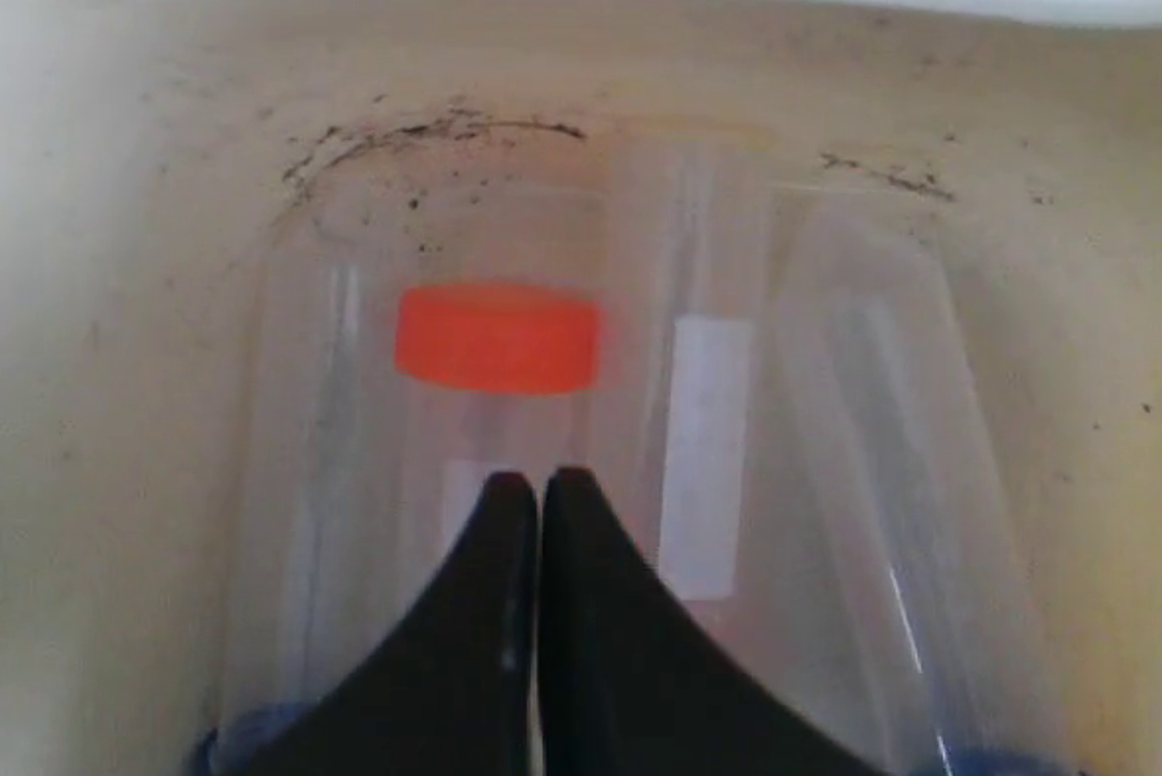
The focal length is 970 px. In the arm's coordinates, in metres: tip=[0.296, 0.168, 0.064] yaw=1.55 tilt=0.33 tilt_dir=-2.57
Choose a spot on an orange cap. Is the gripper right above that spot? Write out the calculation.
Orange cap: at (502, 338)
Going straight down, the gripper lands at: (598, 433)
Offset right in the image ≈ -0.013 m
Offset up in the image ≈ 0.020 m
Image right, in the arm's axes = (cos(yaw), sin(yaw)) = (cos(1.55), sin(1.55)) = (0.021, 1.000)
Image up, in the arm's axes = (-sin(yaw), cos(yaw)) = (-1.000, 0.021)
Move = offset right × image right + offset up × image up = -0.013 × (0.021, 1.000) + 0.020 × (-1.000, 0.021) = (-0.020, -0.013) m
Target = tip + move = (0.296, 0.168) + (-0.020, -0.013) = (0.276, 0.155) m
Distance to move = √((-0.020)² + (-0.013)²) = 0.024 m
Lined up (within 0.02 m)? 0.024 ≥ 0.02, so no
